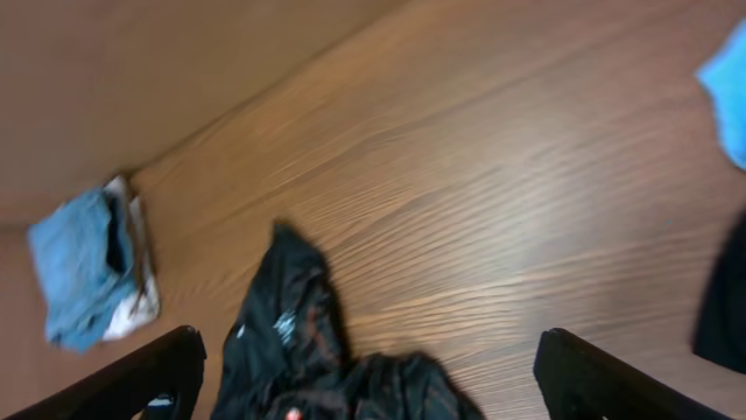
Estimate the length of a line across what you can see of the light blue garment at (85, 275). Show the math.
Actual span ~ 27.5 cm
Endpoints: (73, 200), (97, 341)
Apparent span = sqrt((97 - 73)**2 + (341 - 200)**2) = 143 px
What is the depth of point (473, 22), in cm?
45.3
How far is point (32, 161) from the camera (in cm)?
60.9
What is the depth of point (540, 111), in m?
0.414
